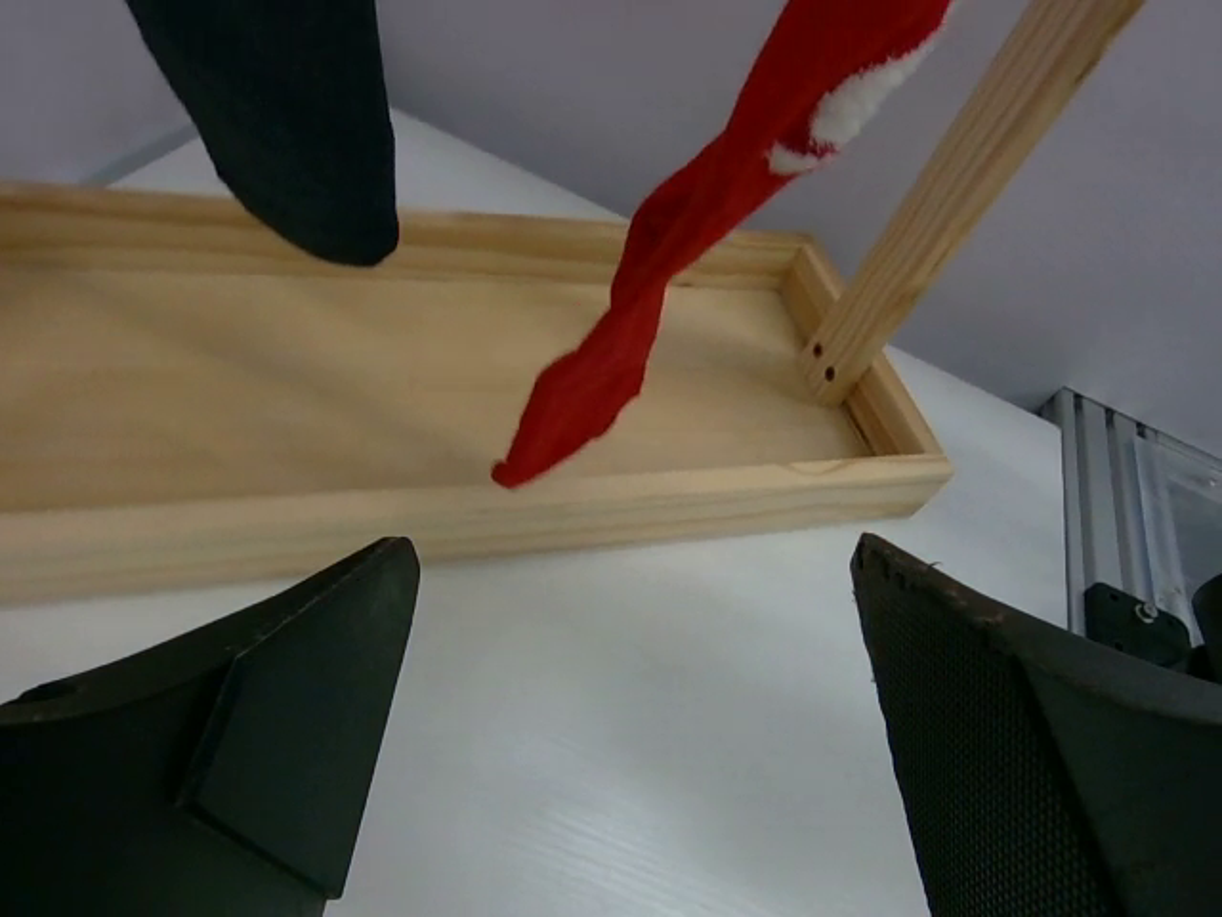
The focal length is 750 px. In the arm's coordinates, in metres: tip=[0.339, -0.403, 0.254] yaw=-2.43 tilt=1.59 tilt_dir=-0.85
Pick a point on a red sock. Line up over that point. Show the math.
Red sock: pixel (652, 287)
Going straight down, the gripper lands at: (504, 848)
Gap right in the picture ≈ 0.002 m
Gap up in the picture ≈ 0.067 m
Picture right, in the arm's axes = (cos(yaw), sin(yaw)) = (cos(-2.43), sin(-2.43)) = (-0.757, -0.653)
Picture up, in the arm's axes = (-sin(yaw), cos(yaw)) = (0.653, -0.757)
Move = gap right * picture right + gap up * picture up = 0.002 * (-0.757, -0.653) + 0.067 * (0.653, -0.757) = (0.042, -0.052) m
Goal = tip + move = (0.339, -0.403) + (0.042, -0.052) = (0.381, -0.455) m
Length of the move = sqrt(0.042^2 + (-0.052)^2) = 0.067 m
Lined up before moving (within 0.02 m)? 0.067 >= 0.02, so no
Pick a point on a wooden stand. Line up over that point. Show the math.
Wooden stand: pixel (249, 383)
Going straight down, the gripper lands at: (504, 848)
Gap right in the picture ≈ -0.175 m
Gap up in the picture ≈ 0.225 m
Picture right, in the arm's axes = (cos(yaw), sin(yaw)) = (cos(-2.43), sin(-2.43)) = (-0.757, -0.653)
Picture up, in the arm's axes = (-sin(yaw), cos(yaw)) = (0.653, -0.757)
Move = gap right * picture right + gap up * picture up = -0.175 * (-0.757, -0.653) + 0.225 * (0.653, -0.757) = (0.279, -0.056) m
Goal = tip + move = (0.339, -0.403) + (0.279, -0.056) = (0.618, -0.459) m
Length of the move = sqrt(0.279^2 + (-0.056)^2) = 0.285 m
Lined up before moving (within 0.02 m)? 0.285 >= 0.02, so no
